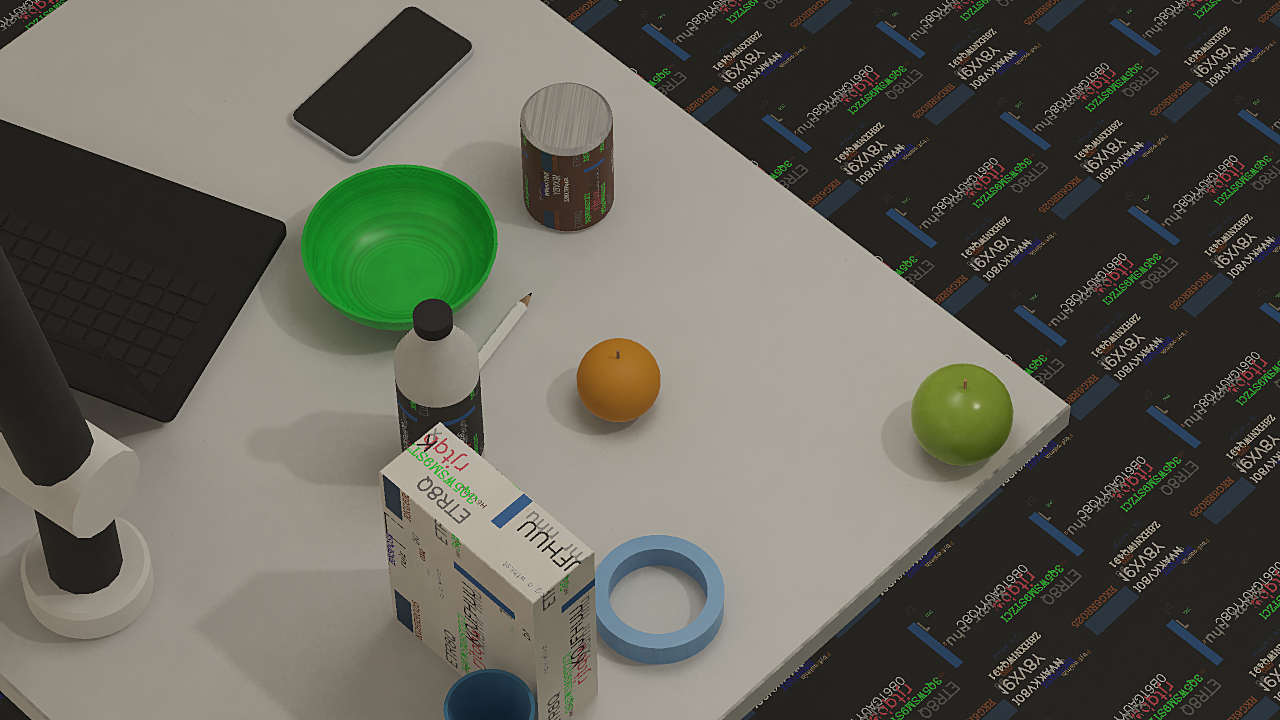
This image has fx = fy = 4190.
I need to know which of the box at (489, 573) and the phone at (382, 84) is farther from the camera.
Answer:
The phone
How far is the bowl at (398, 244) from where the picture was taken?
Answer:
11.2 ft
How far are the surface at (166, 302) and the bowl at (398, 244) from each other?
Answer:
0.6 ft
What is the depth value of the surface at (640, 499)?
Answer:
10.7 ft
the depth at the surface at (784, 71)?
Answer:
14.9 ft
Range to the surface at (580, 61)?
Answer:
11.5 ft
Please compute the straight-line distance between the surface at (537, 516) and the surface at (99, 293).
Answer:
1.7 ft
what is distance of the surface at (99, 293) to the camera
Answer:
11.0 ft
